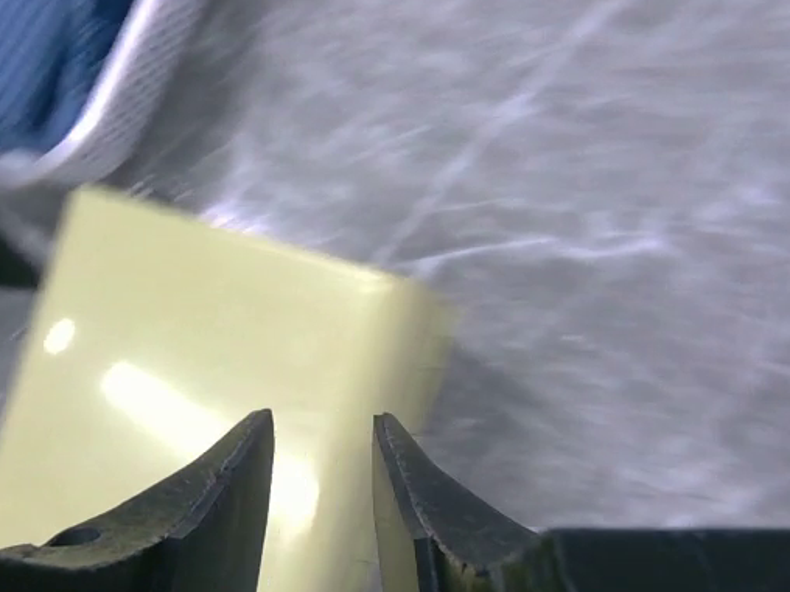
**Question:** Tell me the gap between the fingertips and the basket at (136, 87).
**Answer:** 30.7cm.

